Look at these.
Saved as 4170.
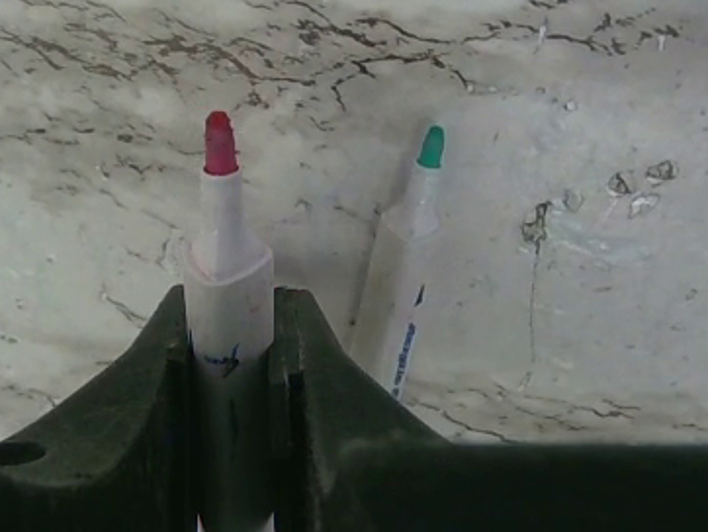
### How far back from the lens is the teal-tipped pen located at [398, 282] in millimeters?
approx. 155 mm

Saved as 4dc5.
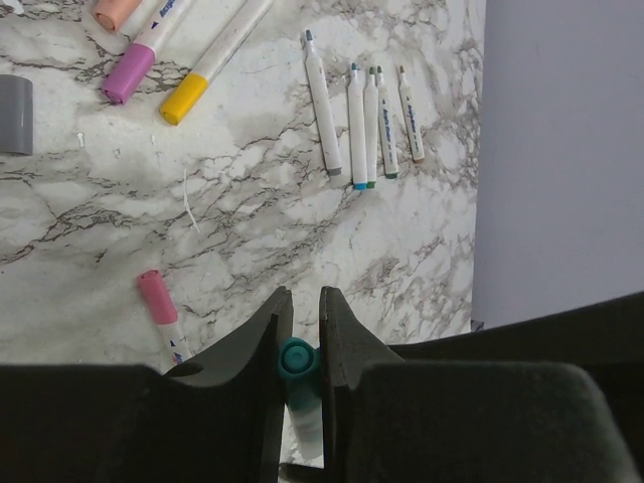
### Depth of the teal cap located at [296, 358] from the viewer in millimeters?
approx. 111 mm

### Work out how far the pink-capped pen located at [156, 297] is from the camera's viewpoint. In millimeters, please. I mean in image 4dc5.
approx. 217 mm

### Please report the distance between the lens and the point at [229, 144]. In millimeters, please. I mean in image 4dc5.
approx. 255 mm

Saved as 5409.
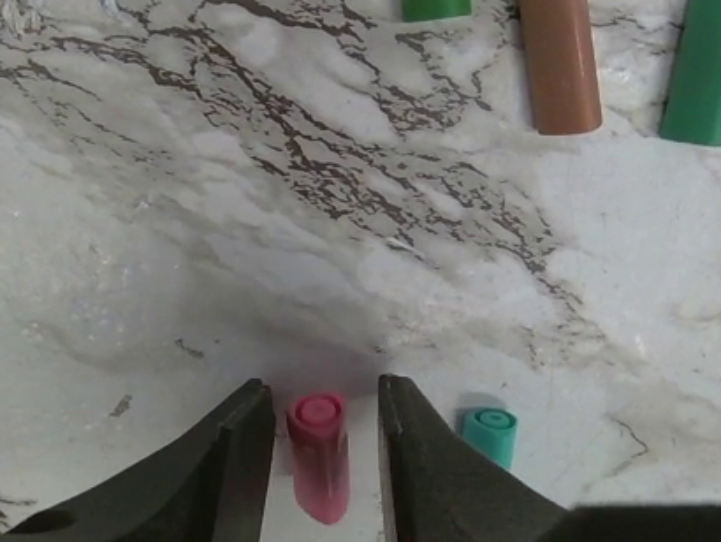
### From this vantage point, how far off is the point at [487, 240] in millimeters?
approx. 148 mm

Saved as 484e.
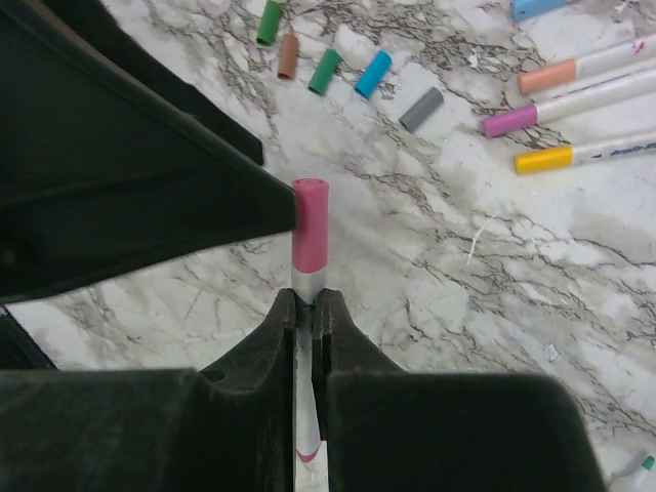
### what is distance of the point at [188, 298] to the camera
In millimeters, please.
approx. 321 mm

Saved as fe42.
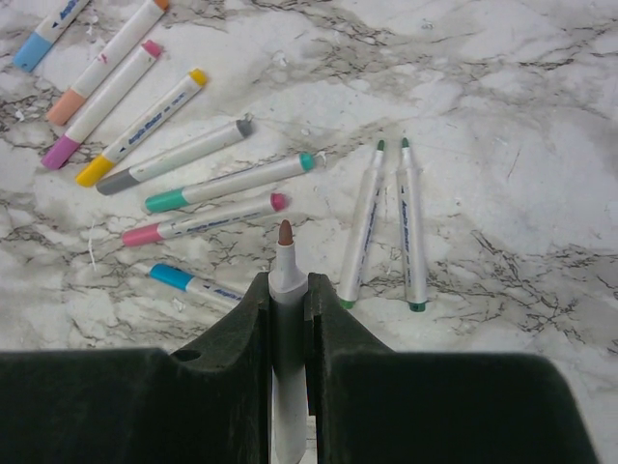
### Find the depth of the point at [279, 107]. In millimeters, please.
approx. 259 mm

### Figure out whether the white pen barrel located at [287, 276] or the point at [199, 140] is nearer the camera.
the white pen barrel located at [287, 276]

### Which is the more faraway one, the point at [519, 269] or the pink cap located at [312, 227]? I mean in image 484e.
the point at [519, 269]

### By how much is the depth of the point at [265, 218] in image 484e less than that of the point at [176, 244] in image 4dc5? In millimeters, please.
113 mm

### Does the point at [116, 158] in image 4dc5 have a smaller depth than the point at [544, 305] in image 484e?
yes

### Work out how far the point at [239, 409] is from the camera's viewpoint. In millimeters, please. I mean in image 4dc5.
approx. 53 mm

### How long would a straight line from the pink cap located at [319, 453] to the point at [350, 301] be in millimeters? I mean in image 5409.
approx. 32 mm

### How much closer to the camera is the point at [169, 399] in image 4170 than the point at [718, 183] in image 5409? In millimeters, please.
61 mm

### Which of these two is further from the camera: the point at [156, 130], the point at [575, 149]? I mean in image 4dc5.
the point at [575, 149]

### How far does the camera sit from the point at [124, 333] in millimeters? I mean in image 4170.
approx. 180 mm

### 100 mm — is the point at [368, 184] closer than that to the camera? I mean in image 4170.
no

